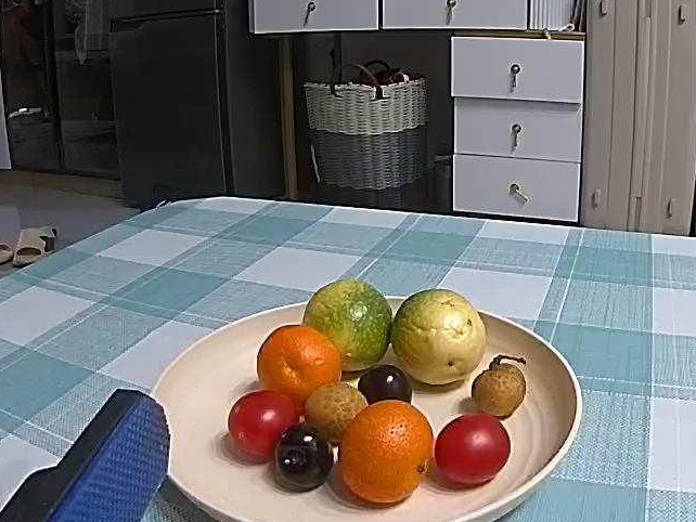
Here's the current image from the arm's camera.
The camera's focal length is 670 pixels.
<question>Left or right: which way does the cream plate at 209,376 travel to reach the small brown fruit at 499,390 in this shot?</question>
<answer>right</answer>
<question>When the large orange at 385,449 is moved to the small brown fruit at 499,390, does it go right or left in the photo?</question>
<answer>right</answer>
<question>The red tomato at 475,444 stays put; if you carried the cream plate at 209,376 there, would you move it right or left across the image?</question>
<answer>right</answer>
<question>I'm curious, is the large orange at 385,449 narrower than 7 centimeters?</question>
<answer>yes</answer>
